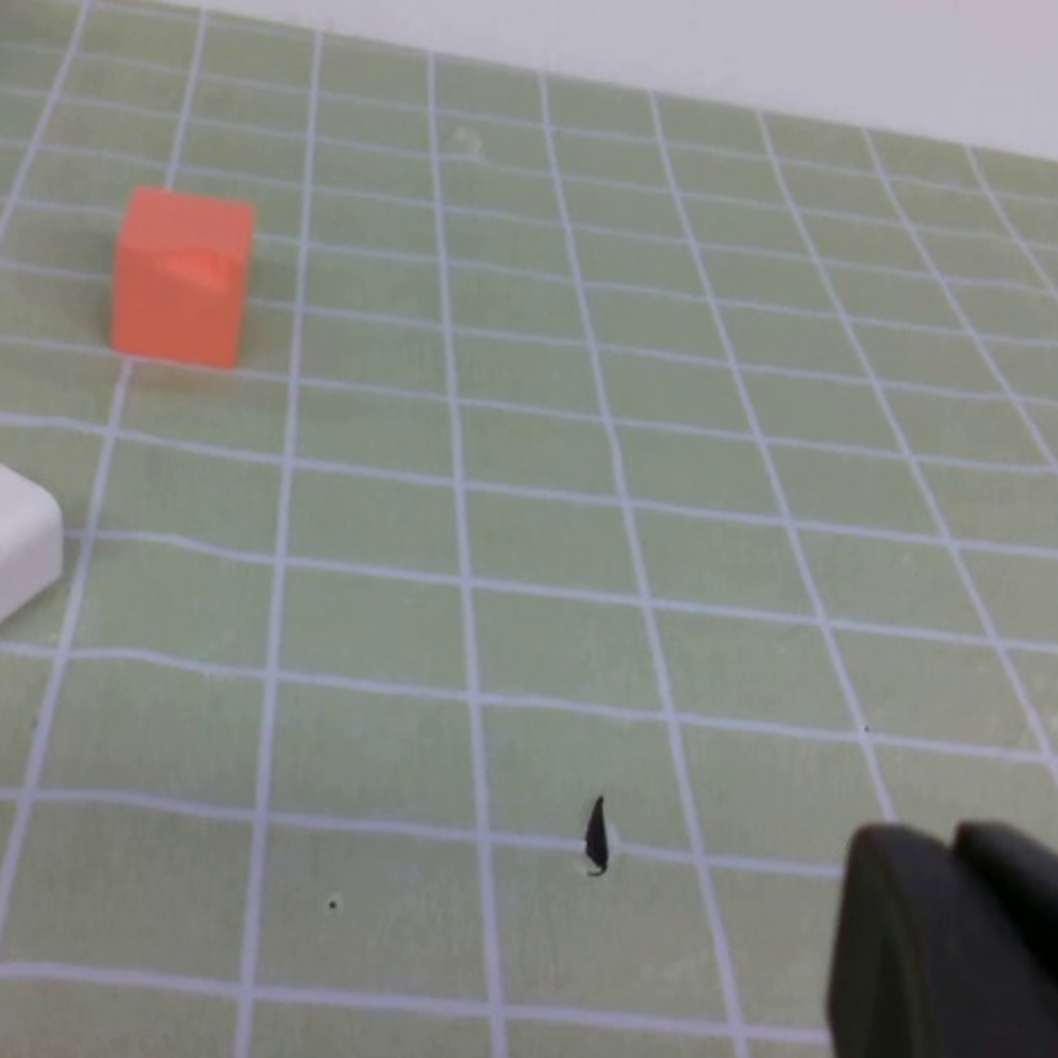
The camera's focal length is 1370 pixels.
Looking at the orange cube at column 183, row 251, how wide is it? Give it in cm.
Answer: Maybe 3.7 centimeters.
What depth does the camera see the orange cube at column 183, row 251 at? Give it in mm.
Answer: I'd estimate 394 millimeters.
